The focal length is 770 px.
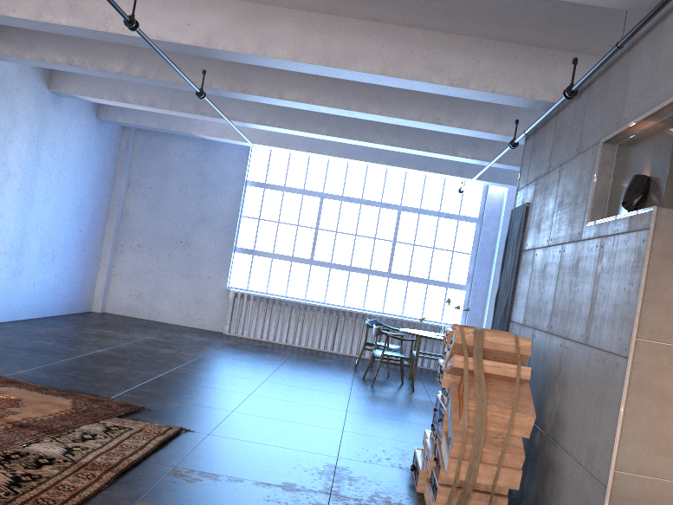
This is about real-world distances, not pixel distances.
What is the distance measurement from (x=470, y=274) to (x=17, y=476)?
11.2 metres

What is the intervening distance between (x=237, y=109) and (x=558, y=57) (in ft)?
17.6

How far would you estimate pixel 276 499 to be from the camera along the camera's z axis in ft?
16.3

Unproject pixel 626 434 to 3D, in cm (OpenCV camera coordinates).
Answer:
(152, 95, 398)

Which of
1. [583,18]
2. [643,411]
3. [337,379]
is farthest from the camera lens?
[337,379]

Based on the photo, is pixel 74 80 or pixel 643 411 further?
pixel 74 80

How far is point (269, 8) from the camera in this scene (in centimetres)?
749

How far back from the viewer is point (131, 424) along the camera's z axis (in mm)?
6267

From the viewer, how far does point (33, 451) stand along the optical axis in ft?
16.6

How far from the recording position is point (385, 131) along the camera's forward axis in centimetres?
1123

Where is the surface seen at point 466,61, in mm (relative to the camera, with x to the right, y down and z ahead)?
(1247, -1830, 7382)

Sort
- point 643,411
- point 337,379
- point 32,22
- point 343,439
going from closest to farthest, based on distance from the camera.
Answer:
point 643,411 → point 343,439 → point 32,22 → point 337,379

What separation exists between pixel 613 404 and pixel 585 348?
2.45 feet

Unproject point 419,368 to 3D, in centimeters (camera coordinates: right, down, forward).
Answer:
(155, 217, 1425)

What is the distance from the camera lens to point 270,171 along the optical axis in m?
15.0

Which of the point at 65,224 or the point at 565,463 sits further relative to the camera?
the point at 65,224

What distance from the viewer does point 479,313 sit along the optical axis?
1461cm

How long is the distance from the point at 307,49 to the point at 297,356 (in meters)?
6.67

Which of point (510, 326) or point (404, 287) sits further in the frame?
point (404, 287)

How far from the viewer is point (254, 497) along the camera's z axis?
494 cm

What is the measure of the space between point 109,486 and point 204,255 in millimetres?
10355

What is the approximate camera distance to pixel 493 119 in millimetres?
9170

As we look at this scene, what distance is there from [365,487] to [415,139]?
660 cm
